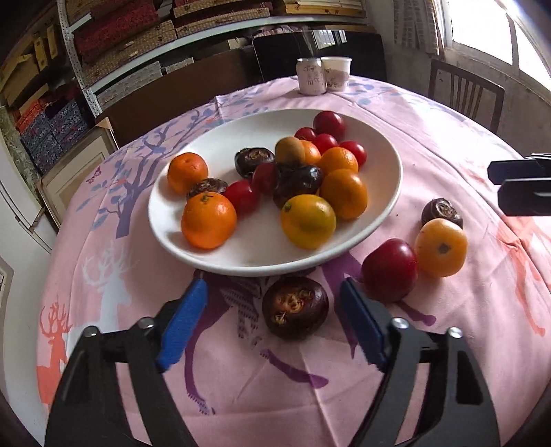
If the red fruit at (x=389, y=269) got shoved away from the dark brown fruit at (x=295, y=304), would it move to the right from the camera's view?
Yes
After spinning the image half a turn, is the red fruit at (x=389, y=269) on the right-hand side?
No
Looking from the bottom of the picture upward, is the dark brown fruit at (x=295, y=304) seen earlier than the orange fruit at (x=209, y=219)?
Yes
